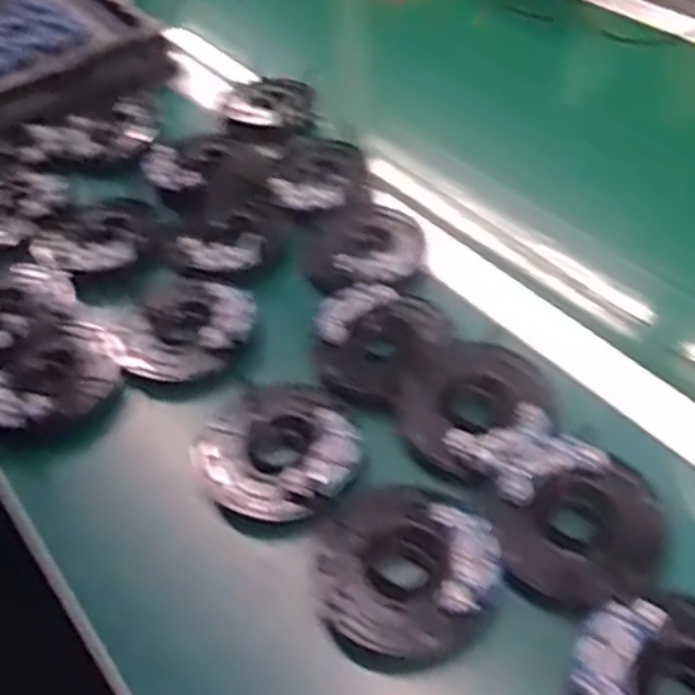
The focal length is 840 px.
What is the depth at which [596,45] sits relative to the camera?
97.7 cm

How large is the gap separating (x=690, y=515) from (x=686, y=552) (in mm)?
26

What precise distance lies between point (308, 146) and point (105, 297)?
0.235 metres

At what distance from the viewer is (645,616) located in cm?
44.0

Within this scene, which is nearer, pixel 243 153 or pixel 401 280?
pixel 401 280

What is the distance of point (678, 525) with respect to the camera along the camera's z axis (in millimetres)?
487

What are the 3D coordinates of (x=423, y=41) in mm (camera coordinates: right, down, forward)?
(102, -408, 1108)

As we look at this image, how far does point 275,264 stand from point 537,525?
0.321 meters

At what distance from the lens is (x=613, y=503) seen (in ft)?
1.610

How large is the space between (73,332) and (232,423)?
158 mm

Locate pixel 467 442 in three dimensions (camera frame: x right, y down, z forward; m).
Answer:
(0.074, 0.058, 0.517)

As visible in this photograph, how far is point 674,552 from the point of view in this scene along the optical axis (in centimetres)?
47.6

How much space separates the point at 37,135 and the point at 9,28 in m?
0.299

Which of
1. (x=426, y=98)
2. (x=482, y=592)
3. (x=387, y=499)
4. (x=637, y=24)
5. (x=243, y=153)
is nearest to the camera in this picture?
(x=482, y=592)

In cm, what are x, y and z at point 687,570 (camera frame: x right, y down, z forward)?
(18.9, 12.4, 47.1)

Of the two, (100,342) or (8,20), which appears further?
(8,20)

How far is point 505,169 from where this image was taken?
1.040m

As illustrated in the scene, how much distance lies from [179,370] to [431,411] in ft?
0.618

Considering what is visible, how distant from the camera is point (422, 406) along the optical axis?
0.554 meters

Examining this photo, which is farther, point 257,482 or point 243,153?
point 243,153

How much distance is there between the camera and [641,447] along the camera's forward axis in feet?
1.716

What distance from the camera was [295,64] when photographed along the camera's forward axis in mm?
1438

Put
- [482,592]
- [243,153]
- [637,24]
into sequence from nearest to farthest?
[482,592] < [243,153] < [637,24]
